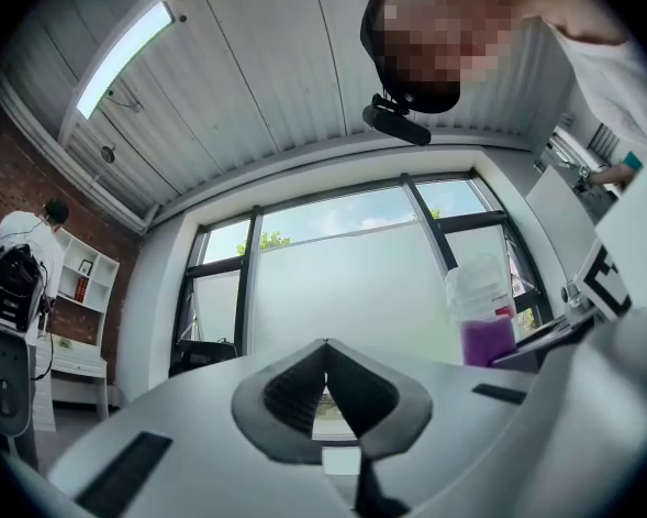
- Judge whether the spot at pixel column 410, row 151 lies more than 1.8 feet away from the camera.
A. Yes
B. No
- A. Yes
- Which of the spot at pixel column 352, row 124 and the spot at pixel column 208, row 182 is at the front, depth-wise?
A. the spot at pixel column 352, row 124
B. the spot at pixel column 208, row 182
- A. the spot at pixel column 352, row 124
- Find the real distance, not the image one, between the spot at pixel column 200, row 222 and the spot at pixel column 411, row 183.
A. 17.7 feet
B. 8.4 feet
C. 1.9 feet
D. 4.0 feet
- B. 8.4 feet
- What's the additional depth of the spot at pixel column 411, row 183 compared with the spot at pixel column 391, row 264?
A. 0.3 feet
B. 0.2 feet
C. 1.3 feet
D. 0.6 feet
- D. 0.6 feet
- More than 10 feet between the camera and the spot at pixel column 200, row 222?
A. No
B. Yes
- A. No
